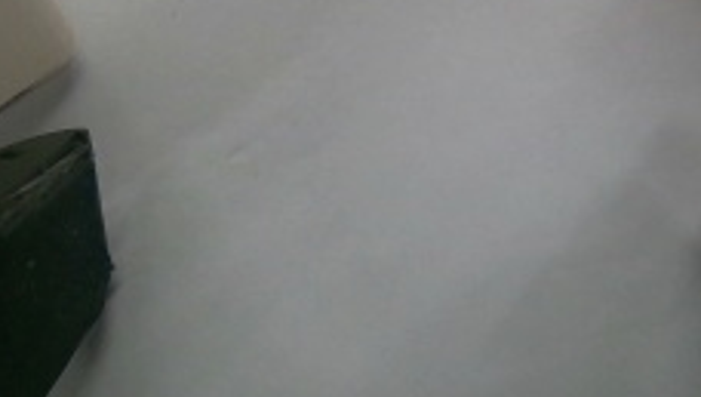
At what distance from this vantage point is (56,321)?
0.245ft

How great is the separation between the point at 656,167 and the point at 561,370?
0.04 meters

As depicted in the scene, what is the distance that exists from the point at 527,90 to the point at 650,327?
1.64 inches

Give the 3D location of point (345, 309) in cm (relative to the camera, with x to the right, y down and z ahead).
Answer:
(-0.1, 1.6, 9.7)

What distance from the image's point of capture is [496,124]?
0.11 m

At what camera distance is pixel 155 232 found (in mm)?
101

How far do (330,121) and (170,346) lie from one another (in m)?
0.04

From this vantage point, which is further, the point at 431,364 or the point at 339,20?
the point at 339,20

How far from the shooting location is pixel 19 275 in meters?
0.07

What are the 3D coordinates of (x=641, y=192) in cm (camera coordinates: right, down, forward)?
(4.6, -0.1, 10.4)

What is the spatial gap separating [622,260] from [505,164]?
0.02m

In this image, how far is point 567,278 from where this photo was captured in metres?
0.10

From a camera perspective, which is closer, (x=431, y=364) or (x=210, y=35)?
(x=431, y=364)

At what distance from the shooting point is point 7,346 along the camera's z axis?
6.6 cm

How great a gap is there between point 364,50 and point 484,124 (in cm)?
2.4

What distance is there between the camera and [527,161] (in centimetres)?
10.5

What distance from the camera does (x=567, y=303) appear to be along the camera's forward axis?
9.7 cm

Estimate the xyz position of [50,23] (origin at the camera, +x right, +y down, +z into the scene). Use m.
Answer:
(-0.046, -0.027, 0.103)

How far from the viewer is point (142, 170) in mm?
105

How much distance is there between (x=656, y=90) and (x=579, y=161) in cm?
2.0
